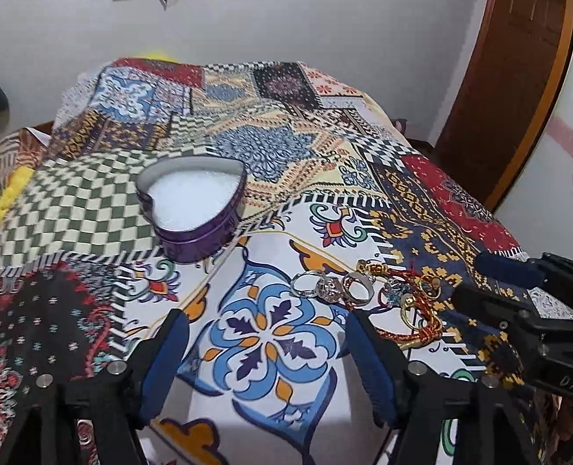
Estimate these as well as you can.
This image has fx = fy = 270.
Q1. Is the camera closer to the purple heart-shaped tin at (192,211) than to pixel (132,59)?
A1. yes

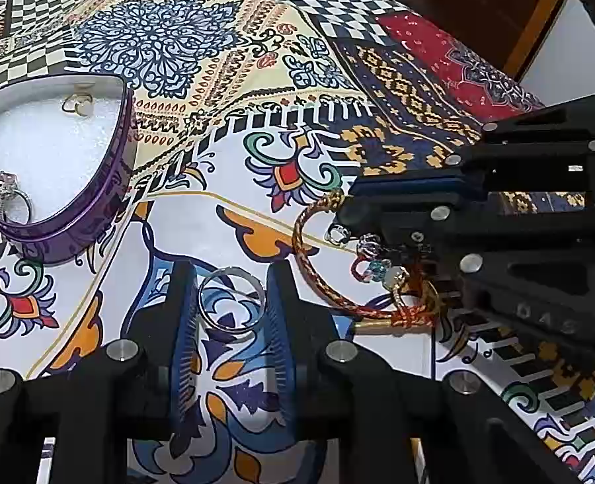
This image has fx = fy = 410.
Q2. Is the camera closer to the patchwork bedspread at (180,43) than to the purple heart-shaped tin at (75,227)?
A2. no

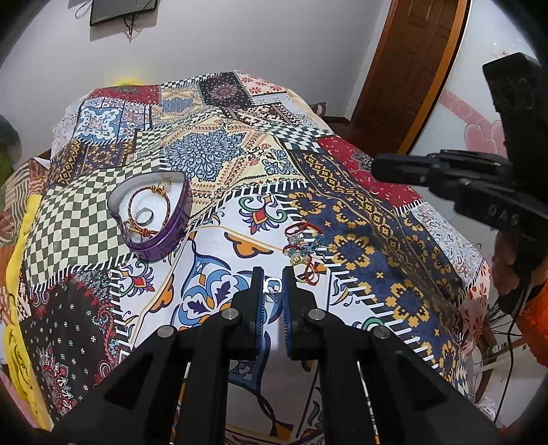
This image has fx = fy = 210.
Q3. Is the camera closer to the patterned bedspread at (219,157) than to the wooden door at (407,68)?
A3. yes

